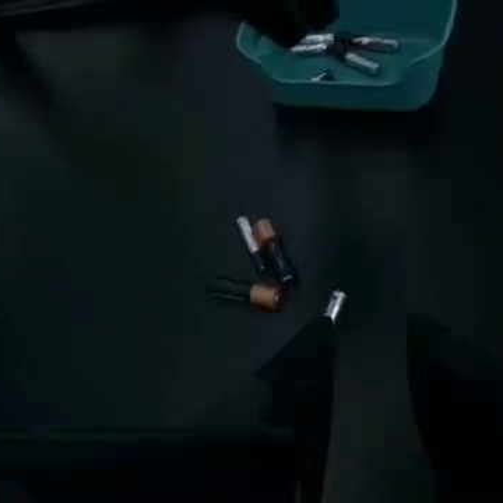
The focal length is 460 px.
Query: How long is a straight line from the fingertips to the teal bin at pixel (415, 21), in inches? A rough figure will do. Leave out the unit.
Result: 13
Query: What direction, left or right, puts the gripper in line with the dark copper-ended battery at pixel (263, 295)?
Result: left
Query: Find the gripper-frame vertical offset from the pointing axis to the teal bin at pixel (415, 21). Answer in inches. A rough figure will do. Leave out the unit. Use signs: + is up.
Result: 4
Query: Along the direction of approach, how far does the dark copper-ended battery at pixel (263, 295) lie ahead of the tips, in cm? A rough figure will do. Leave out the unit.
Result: 17
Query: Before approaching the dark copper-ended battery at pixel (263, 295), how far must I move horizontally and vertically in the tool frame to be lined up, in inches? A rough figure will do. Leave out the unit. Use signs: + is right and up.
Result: (-2, -3)
